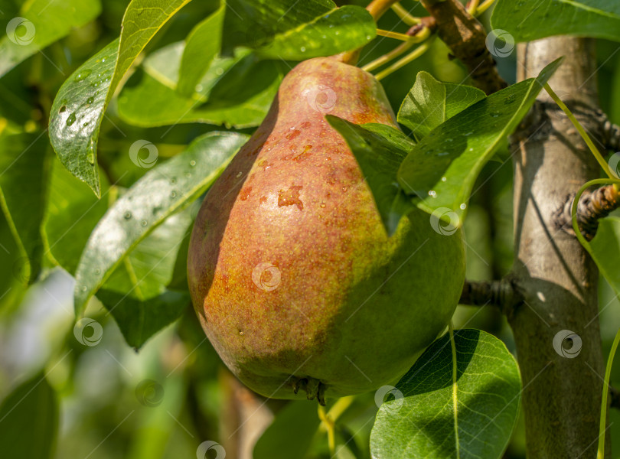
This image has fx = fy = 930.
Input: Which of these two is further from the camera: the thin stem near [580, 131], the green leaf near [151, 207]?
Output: the green leaf
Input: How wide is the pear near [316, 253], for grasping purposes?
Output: about 8.3 centimeters
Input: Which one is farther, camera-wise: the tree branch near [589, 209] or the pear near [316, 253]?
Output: the tree branch
